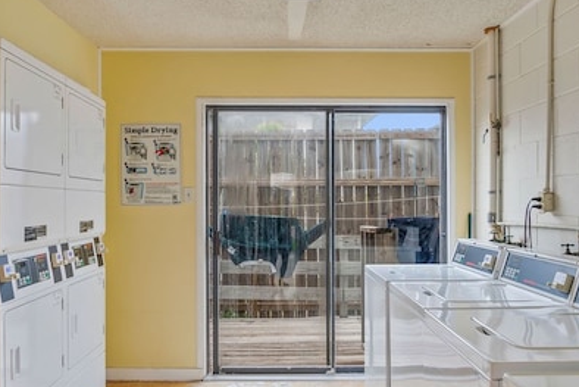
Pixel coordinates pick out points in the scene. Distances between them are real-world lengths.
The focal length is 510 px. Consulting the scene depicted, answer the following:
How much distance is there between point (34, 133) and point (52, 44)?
2.76 ft

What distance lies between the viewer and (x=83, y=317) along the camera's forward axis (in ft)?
9.67

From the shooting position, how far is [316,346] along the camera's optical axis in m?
3.80

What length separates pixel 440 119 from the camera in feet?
12.3

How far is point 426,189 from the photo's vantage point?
12.4 feet

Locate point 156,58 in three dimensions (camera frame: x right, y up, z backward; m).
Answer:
(-0.95, 0.97, -3.60)

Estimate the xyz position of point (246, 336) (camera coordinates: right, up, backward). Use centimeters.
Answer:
(-32, -106, -383)

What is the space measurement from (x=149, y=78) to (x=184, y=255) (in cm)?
128

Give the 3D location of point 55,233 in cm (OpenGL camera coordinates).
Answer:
(-117, -20, -256)

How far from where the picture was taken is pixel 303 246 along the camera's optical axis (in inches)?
149

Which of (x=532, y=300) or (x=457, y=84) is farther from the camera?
(x=457, y=84)

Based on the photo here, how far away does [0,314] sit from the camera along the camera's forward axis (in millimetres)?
2094

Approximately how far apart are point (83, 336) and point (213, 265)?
1.06m

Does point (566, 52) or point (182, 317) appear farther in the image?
point (182, 317)

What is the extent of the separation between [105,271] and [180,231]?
0.56m

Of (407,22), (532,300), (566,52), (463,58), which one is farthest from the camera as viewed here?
(463,58)

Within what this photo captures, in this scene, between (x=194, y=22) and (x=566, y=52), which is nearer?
(x=566, y=52)

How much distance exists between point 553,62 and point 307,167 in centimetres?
178

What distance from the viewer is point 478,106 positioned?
3.53 m

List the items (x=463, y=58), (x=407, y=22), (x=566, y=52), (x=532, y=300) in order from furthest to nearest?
(x=463, y=58), (x=407, y=22), (x=566, y=52), (x=532, y=300)

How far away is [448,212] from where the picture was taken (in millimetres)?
3686

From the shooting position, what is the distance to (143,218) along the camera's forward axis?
361 centimetres

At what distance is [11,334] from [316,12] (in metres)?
2.23
